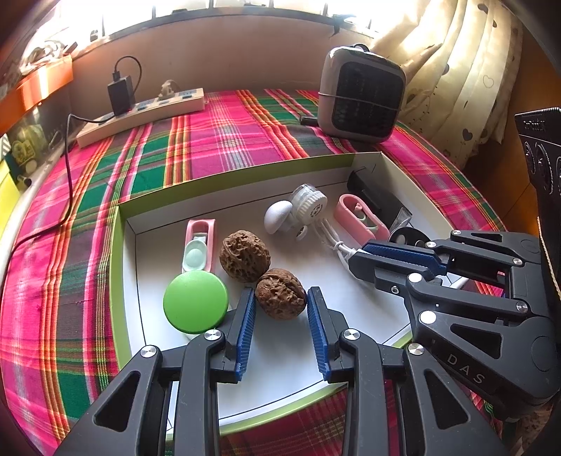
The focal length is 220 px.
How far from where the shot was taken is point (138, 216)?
13.4 centimetres

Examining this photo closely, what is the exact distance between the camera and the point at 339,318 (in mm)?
91

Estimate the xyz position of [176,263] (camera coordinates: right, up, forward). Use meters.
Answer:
(-0.072, -0.017, 0.137)

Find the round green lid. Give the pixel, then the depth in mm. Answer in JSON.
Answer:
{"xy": [195, 300], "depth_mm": 93}

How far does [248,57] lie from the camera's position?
0.377 m

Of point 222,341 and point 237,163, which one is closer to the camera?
point 222,341

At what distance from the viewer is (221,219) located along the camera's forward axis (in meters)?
0.163

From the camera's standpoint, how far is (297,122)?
29.3 cm

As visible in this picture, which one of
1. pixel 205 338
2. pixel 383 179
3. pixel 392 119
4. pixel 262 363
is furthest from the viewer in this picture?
pixel 392 119

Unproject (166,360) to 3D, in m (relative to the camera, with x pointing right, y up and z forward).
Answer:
(-0.043, -0.046, 0.065)

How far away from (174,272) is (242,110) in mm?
298

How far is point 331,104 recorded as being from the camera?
0.228m

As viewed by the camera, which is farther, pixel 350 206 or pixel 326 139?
pixel 326 139

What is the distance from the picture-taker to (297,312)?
11.1 cm

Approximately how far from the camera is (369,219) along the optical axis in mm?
161

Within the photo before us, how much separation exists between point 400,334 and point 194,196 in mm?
173

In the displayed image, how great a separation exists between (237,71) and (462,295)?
1.880 feet

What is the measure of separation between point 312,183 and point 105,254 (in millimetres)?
191
